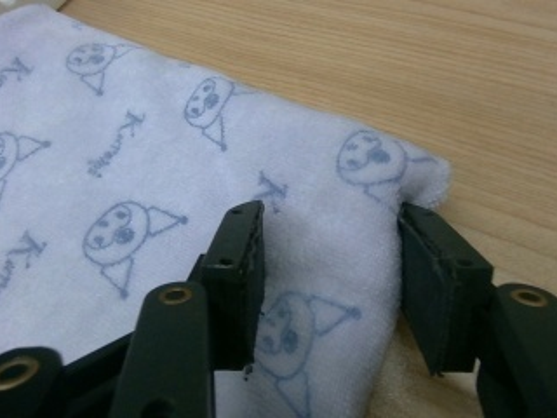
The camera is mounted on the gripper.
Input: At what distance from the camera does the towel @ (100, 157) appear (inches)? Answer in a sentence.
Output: Along the camera's viewing axis, the towel @ (100, 157) is 4.9 inches out.
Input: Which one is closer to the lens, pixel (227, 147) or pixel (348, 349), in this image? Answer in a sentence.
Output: Between pixel (227, 147) and pixel (348, 349), the one that comes first in depth is pixel (348, 349).
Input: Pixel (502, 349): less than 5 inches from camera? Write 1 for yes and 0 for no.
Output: 1
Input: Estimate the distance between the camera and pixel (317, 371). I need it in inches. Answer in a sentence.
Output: The picture puts pixel (317, 371) at a depth of 3.3 inches.
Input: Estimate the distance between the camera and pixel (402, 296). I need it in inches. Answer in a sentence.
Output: Pixel (402, 296) appears at a camera distance of 3.3 inches.
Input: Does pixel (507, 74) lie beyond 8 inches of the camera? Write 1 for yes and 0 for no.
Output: 0
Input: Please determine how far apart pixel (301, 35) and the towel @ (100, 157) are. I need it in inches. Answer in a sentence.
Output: The actual distance between pixel (301, 35) and the towel @ (100, 157) is close to 4.0 inches.
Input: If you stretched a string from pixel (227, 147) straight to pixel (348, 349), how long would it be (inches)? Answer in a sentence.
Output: The 3D distance between pixel (227, 147) and pixel (348, 349) comes to 2.6 inches.
